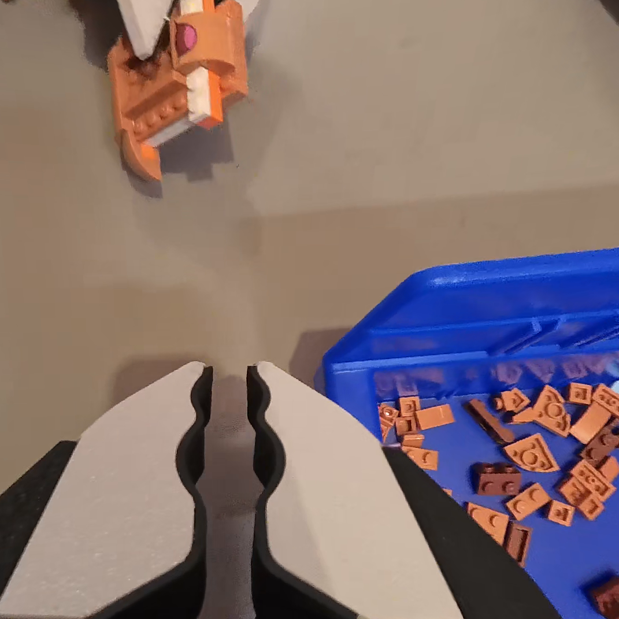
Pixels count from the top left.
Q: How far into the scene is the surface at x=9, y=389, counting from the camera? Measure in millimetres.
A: ~188 mm.
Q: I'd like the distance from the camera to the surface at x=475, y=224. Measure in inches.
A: ~9.6 in.
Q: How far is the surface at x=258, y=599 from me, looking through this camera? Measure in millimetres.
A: ~68 mm.
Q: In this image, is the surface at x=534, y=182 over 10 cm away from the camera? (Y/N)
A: Y.
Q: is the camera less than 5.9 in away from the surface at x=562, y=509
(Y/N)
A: N.
